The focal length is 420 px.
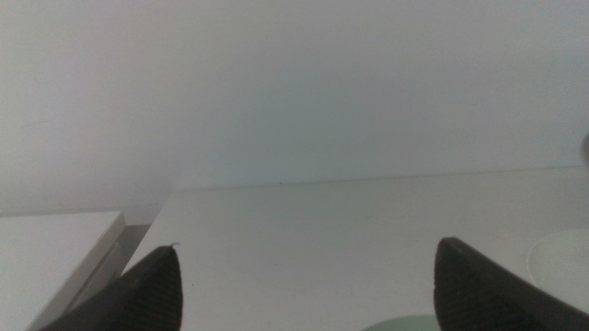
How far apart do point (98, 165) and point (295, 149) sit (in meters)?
0.309

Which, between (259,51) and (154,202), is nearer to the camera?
(259,51)

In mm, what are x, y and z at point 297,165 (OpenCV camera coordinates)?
(-2, -3, 649)

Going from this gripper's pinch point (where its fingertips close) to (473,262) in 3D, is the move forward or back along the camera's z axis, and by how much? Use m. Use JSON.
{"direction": "back", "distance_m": 0.020}

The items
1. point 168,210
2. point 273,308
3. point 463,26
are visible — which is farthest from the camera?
point 168,210

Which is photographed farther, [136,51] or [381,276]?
[136,51]

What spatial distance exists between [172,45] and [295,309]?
396 mm

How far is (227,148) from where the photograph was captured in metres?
0.638

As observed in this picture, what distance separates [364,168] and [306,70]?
0.585 ft

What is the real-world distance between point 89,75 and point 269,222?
1.090ft

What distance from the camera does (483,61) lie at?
1.918ft

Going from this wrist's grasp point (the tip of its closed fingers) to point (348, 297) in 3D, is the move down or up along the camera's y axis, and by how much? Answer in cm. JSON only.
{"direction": "down", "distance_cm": 9.7}

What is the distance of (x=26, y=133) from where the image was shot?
0.631m

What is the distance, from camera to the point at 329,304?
396 mm

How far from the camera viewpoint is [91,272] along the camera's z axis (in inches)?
19.66

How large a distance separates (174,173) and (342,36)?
1.081 ft

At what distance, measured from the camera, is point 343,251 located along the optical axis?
0.477 meters

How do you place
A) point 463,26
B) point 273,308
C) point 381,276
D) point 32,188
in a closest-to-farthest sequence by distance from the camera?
point 273,308, point 381,276, point 463,26, point 32,188

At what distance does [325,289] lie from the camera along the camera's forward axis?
1.367ft

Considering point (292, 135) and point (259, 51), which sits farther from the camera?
point (292, 135)

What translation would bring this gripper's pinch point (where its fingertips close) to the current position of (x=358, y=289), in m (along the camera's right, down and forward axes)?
(0.055, 0.092, 0.294)

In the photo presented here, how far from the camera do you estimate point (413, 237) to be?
49.2 centimetres

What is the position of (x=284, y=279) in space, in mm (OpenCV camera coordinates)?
(-15, 118, 436)

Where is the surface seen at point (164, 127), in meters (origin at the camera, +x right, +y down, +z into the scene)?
(-0.202, -0.061, 0.626)

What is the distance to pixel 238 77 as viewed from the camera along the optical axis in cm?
59.6

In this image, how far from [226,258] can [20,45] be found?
1.385 ft

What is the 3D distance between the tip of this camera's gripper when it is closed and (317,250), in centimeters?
36.9
